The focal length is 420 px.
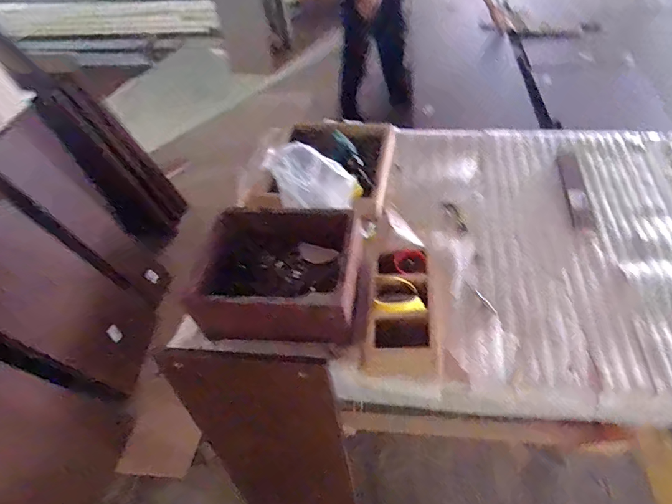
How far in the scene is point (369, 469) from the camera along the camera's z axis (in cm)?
143.0

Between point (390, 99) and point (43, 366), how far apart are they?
2222 millimetres

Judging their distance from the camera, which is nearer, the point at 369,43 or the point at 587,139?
the point at 587,139

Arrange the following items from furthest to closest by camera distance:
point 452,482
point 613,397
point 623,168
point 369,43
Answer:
point 369,43
point 452,482
point 623,168
point 613,397

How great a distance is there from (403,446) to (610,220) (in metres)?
0.986

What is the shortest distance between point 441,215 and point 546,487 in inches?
39.08

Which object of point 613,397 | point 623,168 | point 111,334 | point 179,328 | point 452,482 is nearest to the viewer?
point 613,397

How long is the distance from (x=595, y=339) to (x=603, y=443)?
68.6cm

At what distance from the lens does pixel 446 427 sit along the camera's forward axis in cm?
142.1

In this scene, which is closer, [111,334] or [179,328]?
[179,328]

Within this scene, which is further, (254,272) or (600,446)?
(600,446)

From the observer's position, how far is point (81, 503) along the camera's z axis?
1.447 meters

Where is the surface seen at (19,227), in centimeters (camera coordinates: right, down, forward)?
(-88.8, -6.7, 132.8)

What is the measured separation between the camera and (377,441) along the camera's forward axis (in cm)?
142.7

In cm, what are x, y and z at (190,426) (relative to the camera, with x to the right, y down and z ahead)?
(-52.5, 64.8, 162.6)

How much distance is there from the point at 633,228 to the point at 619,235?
6.1 centimetres

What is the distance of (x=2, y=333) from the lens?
1.358 m

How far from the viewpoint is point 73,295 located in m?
1.533

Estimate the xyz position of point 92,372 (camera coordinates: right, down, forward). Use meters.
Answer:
(-0.858, 0.433, 1.622)

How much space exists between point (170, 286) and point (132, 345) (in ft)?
1.053

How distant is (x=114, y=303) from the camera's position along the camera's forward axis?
1692 mm

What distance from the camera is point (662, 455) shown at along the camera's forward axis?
1.508 meters

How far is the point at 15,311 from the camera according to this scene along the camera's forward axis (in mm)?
1413
